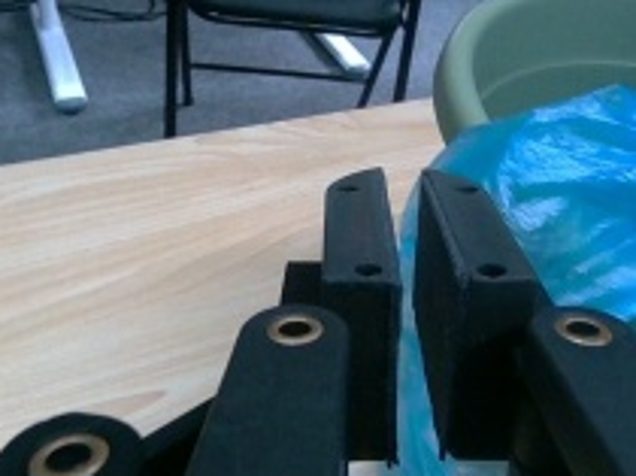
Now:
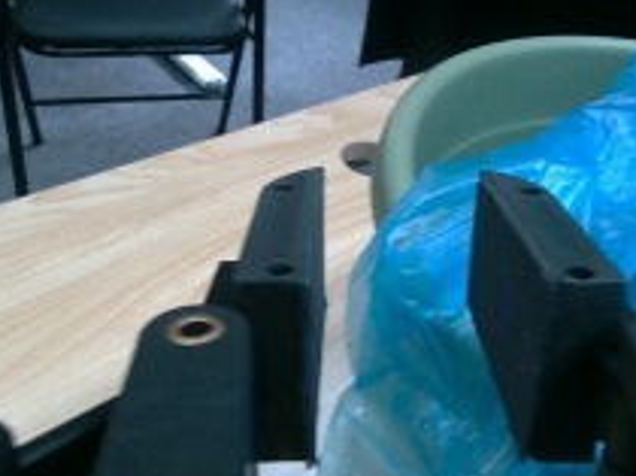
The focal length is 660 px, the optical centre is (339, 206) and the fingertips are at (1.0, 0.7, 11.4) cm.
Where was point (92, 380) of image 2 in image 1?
[234, 304]
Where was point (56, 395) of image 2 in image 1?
[200, 311]
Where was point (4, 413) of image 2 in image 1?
[154, 318]
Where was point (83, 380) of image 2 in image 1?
[226, 303]
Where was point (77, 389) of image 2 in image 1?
[220, 310]
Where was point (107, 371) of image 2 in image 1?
[247, 300]
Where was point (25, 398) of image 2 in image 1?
[173, 309]
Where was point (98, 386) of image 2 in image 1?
[237, 310]
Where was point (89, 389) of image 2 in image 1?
[231, 312]
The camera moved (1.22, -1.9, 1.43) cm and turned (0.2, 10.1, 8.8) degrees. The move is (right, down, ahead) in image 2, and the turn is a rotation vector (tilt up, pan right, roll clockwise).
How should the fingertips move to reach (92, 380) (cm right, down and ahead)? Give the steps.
Match in image 1: (234, 304)
Lens distortion: small
Without the rotation = (234, 304) rotated by (-0.2, -10.1, -8.8) degrees = (128, 335)
Parallax in y = 335 − 380 = -45 px
Pixels from centre = 335 − 206 = 129 px
Depth = (focal length × move down − pixels from centre × move ahead) / parallax = (660 × (-1.9) − 129 × 1.43) / (-45) = (-1254 − 184.47) / (-45) = -1438.47 / (-45) = 32.0 cm
Right of the camera = (x − centre x) × depth / focal length = (92 − 339) × 32.0 / 660 = -12.0 cm
Down from the camera = (y − centre y) × depth / focal length = (380 − 206) × 32.0 / 660 = 8.4 cm
From the fingertips = (right, down, depth) − fingertips = (-12.0, 8.4, 32.0) − (1.0, 0.7, 11.4) = (-13.0, 7.7, 20.6) cm
If I closed now, would that point be between the fingertips? no
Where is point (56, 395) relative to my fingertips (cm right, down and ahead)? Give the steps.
Match in image 1: (200, 311)
Lens distortion: small
Without the rotation = (200, 311) rotated by (-0.2, -10.1, -8.8) degrees = (92, 349)
Parallax in y = 349 − 395 = -46 px
Pixels from centre = 349 − 206 = 143 px
Depth = (focal length × move down − pixels from centre × move ahead) / parallax = (660 × (-1.9) − 143 × 1.43) / (-46) = (-1254 − 204.49) / (-46) = -1458.49 / (-46) = 31.7 cm
Right of the camera = (x − centre x) × depth / focal length = (56 − 339) × 31.7 / 660 = -13.6 cm
Down from the camera = (y − centre y) × depth / focal length = (395 − 206) × 31.7 / 660 = 9.1 cm
From the fingertips = (right, down, depth) − fingertips = (-13.6, 9.1, 31.7) − (1.0, 0.7, 11.4) = (-14.6, 8.4, 20.3) cm
If I closed now, would that point be between the fingertips? no
